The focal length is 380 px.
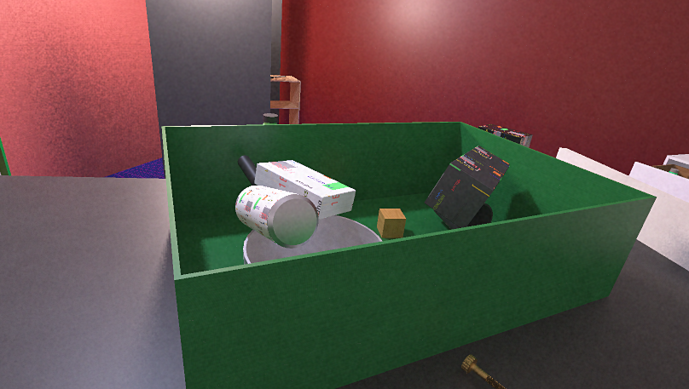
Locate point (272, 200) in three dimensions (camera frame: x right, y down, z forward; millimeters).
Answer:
(-70, 6, 362)

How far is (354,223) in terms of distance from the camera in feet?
1.68

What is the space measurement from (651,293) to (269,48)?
1.92 m

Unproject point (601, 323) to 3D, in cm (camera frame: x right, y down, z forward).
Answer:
(35.6, 17.9, 52.0)

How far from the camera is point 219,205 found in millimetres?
673

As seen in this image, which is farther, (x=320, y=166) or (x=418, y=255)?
(x=320, y=166)

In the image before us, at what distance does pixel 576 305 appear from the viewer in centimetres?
54.6

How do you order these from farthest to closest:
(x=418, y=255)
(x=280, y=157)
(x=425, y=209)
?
(x=425, y=209) → (x=280, y=157) → (x=418, y=255)

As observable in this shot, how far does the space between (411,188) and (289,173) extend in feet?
1.25

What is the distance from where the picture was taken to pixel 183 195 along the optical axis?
638 mm

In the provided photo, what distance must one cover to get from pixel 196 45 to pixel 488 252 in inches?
78.18

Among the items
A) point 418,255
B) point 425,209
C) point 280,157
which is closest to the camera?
point 418,255

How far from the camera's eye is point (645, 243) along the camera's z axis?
29.60 inches

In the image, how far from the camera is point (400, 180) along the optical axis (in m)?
0.82

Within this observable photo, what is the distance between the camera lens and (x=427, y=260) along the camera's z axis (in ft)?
1.19

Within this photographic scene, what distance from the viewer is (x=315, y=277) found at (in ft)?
1.03

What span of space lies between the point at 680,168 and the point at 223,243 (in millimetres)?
2170

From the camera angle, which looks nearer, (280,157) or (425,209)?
(280,157)

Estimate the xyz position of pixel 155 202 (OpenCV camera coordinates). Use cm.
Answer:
(-35.8, 1.5, 71.2)

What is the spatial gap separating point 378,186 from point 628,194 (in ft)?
1.41

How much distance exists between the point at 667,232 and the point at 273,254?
2.410 ft

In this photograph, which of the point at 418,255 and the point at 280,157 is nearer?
the point at 418,255

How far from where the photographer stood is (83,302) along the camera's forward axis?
0.46 metres
